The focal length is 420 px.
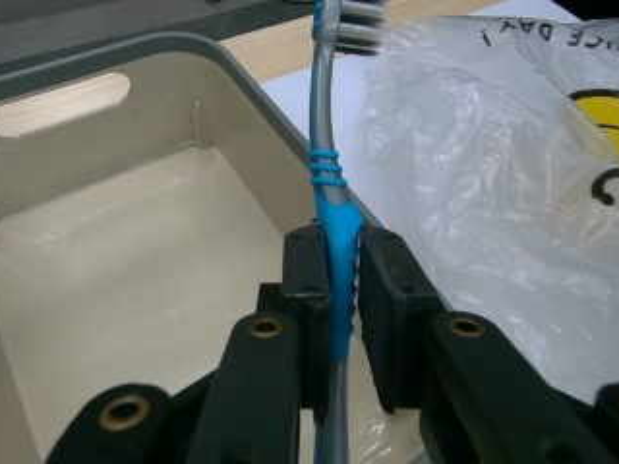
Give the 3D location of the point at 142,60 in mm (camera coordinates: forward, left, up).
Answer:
(255, 103, 105)

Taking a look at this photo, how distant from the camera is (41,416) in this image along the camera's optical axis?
0.21 metres

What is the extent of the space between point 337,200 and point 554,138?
219mm

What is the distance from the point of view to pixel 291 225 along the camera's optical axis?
0.27 m

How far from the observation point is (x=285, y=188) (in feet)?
0.83

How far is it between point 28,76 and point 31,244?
103 millimetres

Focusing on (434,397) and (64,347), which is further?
(64,347)

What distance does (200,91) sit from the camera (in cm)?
28.3

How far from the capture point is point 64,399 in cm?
21.9

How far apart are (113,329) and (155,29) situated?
1.54m

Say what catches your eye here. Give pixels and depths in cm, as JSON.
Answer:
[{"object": "blue-and-grey toothbrush", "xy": [333, 182], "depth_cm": 8.6}, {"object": "beige bin", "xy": [89, 261], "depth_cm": 26.2}]

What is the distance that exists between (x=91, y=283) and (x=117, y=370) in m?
0.06

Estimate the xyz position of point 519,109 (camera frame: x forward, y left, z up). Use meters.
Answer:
(0.260, -0.130, 0.076)

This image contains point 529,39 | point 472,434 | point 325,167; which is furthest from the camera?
point 529,39

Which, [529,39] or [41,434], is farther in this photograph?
[529,39]

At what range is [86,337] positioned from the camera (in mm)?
237

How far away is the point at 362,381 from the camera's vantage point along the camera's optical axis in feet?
0.76

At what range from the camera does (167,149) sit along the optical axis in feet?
1.02
